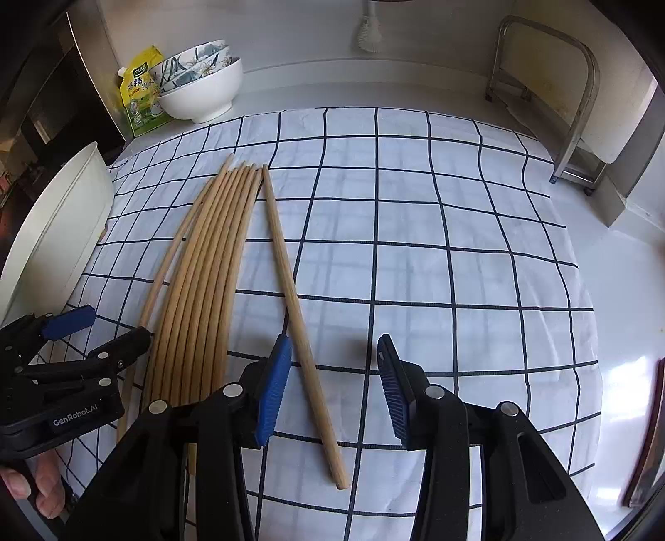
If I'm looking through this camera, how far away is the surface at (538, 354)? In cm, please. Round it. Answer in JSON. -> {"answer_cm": 11}
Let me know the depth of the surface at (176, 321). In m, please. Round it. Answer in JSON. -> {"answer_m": 0.14}
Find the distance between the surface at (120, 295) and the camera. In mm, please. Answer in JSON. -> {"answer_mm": 159}
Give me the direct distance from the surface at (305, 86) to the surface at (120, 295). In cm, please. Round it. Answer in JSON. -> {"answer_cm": 38}
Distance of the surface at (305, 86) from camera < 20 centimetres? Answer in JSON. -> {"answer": false}
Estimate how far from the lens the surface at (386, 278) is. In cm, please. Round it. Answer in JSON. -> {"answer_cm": 15}
